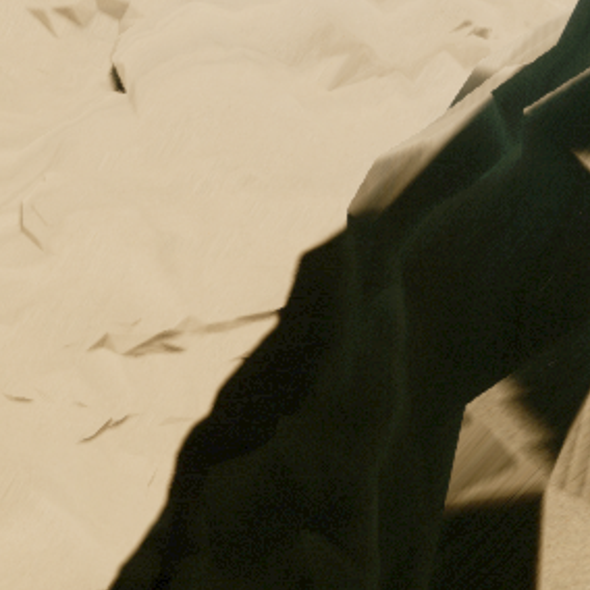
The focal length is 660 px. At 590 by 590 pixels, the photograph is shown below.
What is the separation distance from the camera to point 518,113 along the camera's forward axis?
14.2ft

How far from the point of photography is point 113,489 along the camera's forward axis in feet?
36.2

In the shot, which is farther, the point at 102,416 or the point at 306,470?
the point at 102,416

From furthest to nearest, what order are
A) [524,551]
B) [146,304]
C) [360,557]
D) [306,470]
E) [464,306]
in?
[146,304] > [306,470] > [360,557] > [464,306] > [524,551]

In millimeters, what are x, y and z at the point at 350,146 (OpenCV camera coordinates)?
(891, -2440, 10774)

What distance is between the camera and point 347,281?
9.70 metres

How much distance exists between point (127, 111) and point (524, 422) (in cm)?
1051

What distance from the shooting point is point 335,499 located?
6.52m

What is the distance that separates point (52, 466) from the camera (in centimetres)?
1031

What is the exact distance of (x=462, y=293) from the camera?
330 cm

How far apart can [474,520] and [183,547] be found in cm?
1039

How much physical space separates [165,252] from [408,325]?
6.48 m

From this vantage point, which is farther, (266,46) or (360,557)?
(266,46)

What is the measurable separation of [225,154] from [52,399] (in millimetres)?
4684

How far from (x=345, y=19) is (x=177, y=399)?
23.1 ft

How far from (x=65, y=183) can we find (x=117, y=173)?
2.88 ft

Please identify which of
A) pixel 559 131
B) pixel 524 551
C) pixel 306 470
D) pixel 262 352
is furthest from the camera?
pixel 262 352

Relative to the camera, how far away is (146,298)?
1023 cm

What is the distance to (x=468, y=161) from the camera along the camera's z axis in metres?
5.82

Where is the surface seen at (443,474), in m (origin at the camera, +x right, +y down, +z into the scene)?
(0.61, 0.74, 2.79)

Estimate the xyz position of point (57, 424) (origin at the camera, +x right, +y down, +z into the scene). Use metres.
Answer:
(-3.74, 2.02, 10.45)

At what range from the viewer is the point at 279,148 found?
10.4 meters

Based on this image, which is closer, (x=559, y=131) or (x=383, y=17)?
(x=559, y=131)
